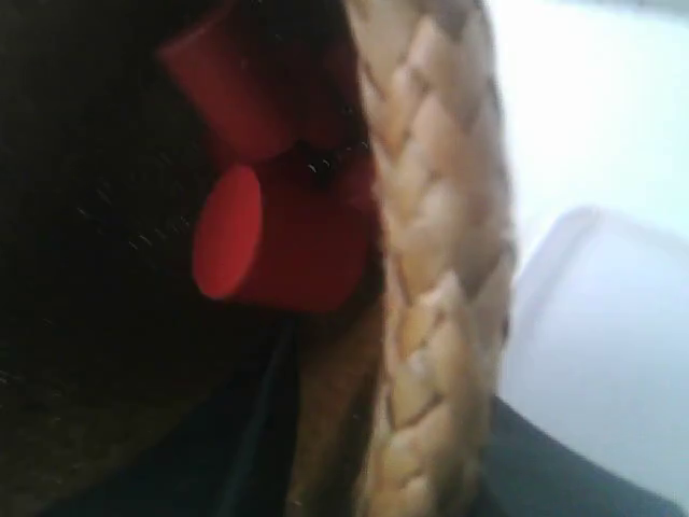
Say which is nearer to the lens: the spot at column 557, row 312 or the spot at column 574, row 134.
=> The spot at column 557, row 312 sits closer.
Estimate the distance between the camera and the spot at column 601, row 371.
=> Looks like 33.4 cm.
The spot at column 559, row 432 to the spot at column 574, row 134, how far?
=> I'd say 24.4 cm.
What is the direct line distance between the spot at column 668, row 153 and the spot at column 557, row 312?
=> 17.1 cm
